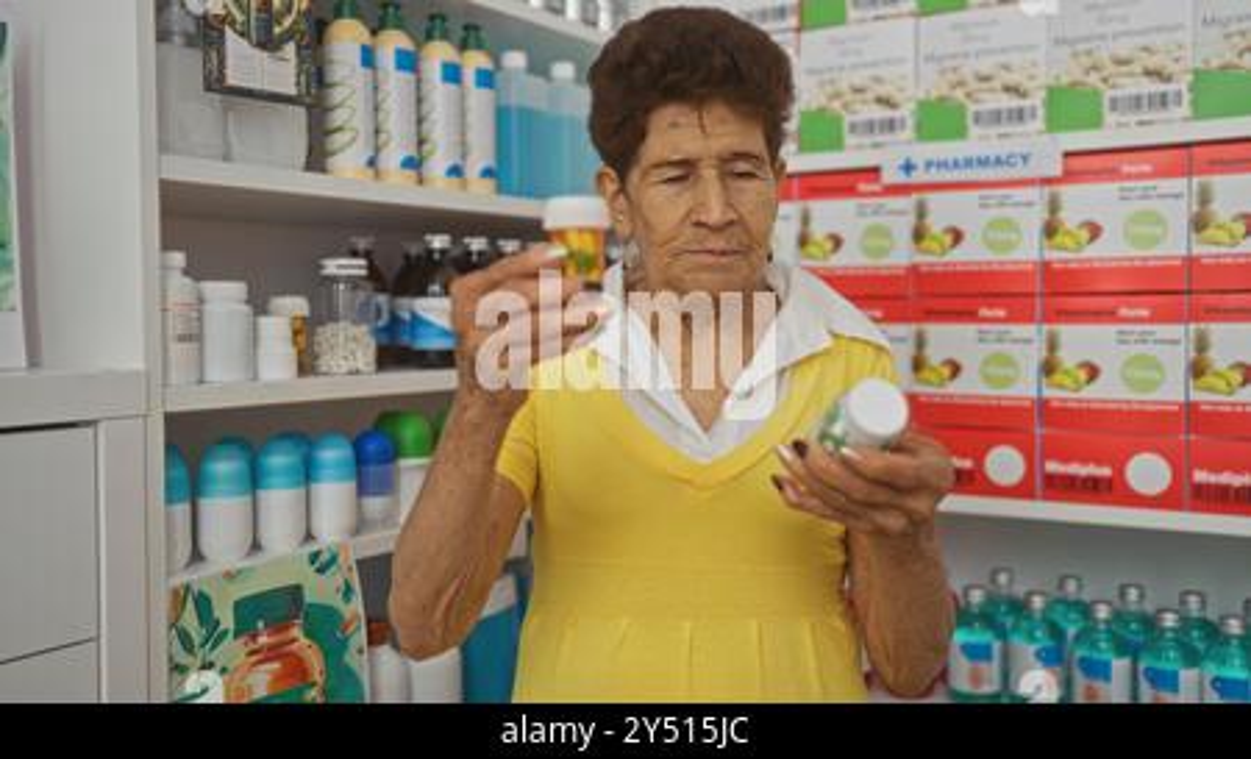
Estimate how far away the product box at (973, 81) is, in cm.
188.2
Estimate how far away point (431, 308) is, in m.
1.825
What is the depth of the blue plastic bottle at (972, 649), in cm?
191.0
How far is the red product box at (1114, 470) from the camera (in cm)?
178.4
